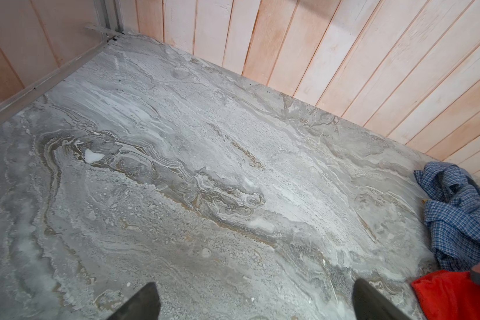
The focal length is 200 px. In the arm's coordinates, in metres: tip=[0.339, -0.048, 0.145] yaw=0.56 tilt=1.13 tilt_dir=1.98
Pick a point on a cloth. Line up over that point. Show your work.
Cloth: pixel (471, 231)
Where the gripper would land: (213, 315)
Error right in the picture: about 0.416 m
Error up in the picture: about 0.112 m
Picture right, in the arm's axes = (cos(yaw), sin(yaw)) = (cos(0.56), sin(0.56)) = (0.847, 0.531)
Picture up, in the arm's axes = (-sin(yaw), cos(yaw)) = (-0.531, 0.847)
Move = error right * picture right + error up * picture up = 0.416 * (0.847, 0.531) + 0.112 * (-0.531, 0.847) = (0.293, 0.316) m
Goal = tip + move = (0.339, -0.048) + (0.293, 0.316) = (0.632, 0.268) m
Length of the move = sqrt(0.293^2 + 0.316^2) = 0.431 m
Lined up already (within 0.02 m)? 0.431 >= 0.02, so no
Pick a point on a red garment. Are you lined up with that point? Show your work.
Red garment: pixel (476, 316)
Where the gripper would land: (213, 315)
Error right in the picture: about 0.332 m
Error up in the picture: about -0.001 m
Picture right, in the arm's axes = (cos(yaw), sin(yaw)) = (cos(0.56), sin(0.56)) = (0.847, 0.531)
Picture up, in the arm's axes = (-sin(yaw), cos(yaw)) = (-0.531, 0.847)
Move = error right * picture right + error up * picture up = 0.332 * (0.847, 0.531) + (-0.001) * (-0.531, 0.847) = (0.282, 0.175) m
Goal = tip + move = (0.339, -0.048) + (0.282, 0.175) = (0.621, 0.127) m
Length of the move = sqrt(0.282^2 + 0.175^2) = 0.332 m
Lined up (within 0.02 m)? 0.332 >= 0.02, so no
